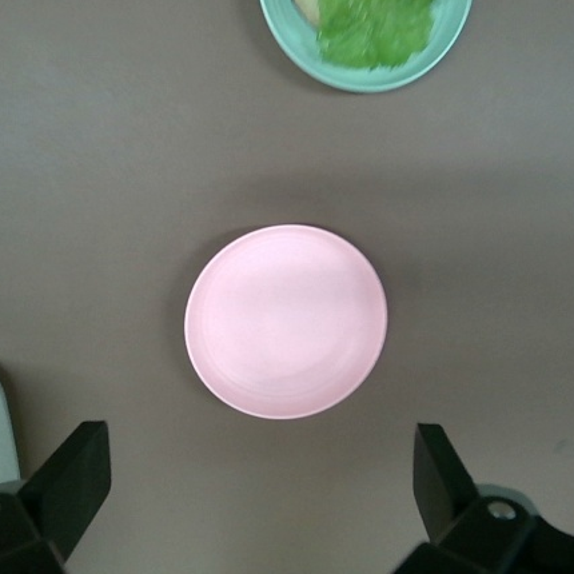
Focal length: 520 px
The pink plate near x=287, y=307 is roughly 20.1 cm across.
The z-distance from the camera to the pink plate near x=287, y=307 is 52.7 cm.
